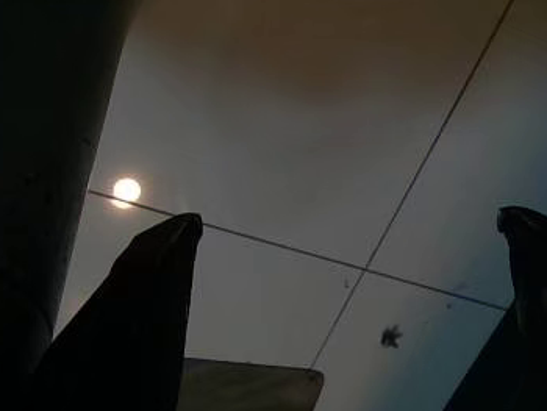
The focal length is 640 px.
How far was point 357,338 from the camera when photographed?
2.898ft

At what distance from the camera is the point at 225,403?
2.927ft

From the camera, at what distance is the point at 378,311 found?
86.9 centimetres

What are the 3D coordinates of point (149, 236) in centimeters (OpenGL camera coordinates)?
(-1.9, -0.4, -9.8)

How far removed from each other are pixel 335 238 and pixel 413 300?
167 millimetres

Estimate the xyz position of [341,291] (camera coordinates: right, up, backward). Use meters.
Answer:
(0.090, -0.109, -0.837)

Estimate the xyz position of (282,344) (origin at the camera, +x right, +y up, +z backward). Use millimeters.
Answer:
(13, -180, -854)

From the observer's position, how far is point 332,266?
81.4 cm

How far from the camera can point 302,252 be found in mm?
793

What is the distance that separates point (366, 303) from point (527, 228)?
0.77 m

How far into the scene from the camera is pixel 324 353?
0.88 meters

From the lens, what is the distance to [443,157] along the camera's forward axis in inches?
30.54

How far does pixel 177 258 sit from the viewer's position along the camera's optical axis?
0.10m

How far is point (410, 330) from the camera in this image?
0.90 meters
